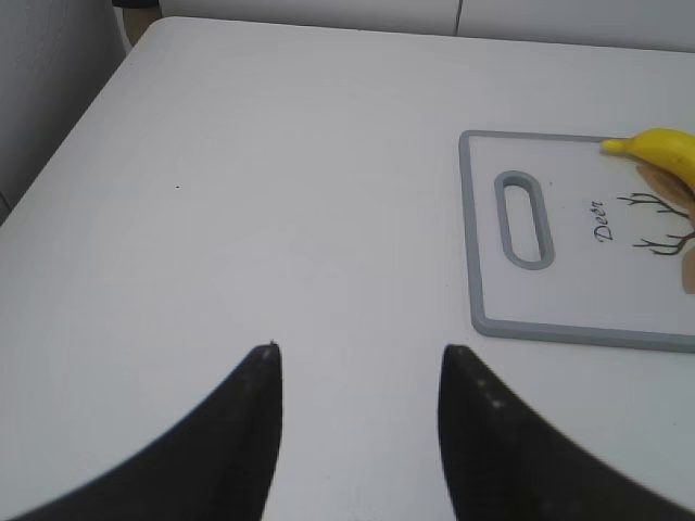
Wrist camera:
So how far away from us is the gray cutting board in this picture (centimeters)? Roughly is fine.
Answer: 44
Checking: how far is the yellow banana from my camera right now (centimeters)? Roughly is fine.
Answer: 47
